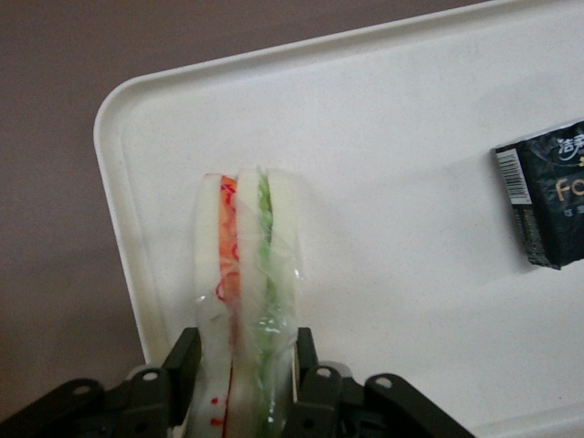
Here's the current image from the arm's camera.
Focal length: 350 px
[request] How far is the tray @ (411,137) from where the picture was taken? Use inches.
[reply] 8.3
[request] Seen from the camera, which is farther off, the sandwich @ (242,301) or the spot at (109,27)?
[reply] spot at (109,27)
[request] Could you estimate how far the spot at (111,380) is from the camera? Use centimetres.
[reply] 21.4
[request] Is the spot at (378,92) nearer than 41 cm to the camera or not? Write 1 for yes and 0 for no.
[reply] 1
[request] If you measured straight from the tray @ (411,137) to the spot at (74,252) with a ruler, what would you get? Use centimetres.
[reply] 21.4
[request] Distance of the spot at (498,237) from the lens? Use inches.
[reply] 8.4
